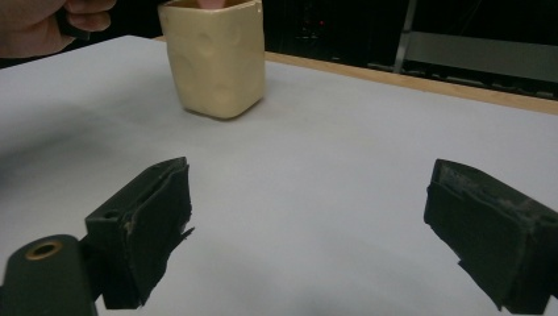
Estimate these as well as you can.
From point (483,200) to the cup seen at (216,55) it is 24.4 centimetres.
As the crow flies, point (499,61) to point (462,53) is 16.3 centimetres.
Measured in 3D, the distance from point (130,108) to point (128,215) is 32.1 centimetres.
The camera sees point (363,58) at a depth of 172.3 centimetres.
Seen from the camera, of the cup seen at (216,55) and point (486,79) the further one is point (486,79).
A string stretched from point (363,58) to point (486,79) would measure 64.4 centimetres.
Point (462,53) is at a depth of 143.2 centimetres.
